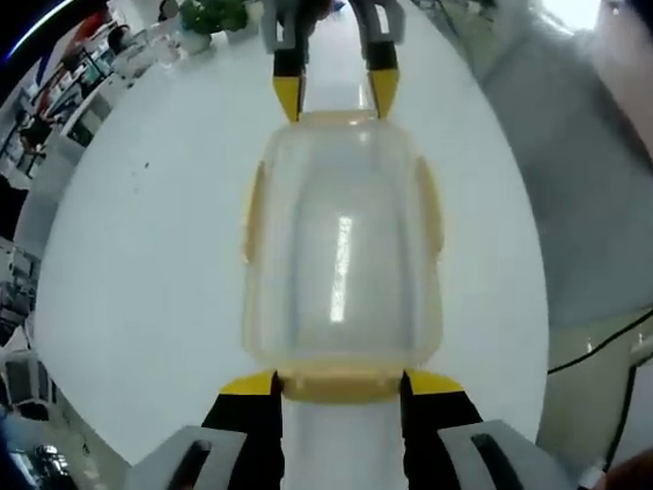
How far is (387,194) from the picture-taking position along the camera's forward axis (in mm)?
214

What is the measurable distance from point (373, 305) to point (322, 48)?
52.0cm

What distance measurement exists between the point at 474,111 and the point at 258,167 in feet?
1.046

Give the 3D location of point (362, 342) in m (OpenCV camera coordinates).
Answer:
(0.027, 0.073, 0.173)

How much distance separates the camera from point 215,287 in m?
0.237

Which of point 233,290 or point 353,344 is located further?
point 233,290

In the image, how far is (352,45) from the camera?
1.288 ft

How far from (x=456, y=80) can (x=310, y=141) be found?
1.001ft

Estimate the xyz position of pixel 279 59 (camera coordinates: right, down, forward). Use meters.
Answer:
(-0.037, -0.139, 0.143)

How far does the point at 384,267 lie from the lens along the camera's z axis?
0.186 metres

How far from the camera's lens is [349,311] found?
0.592ft

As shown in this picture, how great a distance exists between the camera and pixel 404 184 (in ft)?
0.723

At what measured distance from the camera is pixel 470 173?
0.244m

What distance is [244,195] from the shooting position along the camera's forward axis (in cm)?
27.3

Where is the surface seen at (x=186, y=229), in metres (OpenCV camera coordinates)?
(-0.173, -0.020, 0.271)

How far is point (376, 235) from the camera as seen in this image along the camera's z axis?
19.6 centimetres

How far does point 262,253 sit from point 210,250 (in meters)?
0.085

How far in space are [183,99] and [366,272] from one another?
1.821 feet

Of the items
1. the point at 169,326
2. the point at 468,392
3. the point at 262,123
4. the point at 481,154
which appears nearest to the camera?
the point at 468,392

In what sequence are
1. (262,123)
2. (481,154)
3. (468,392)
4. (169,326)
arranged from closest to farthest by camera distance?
(468,392), (169,326), (481,154), (262,123)

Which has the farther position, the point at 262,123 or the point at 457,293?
the point at 262,123

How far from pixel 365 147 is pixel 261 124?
168 mm

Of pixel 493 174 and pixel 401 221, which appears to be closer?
pixel 401 221
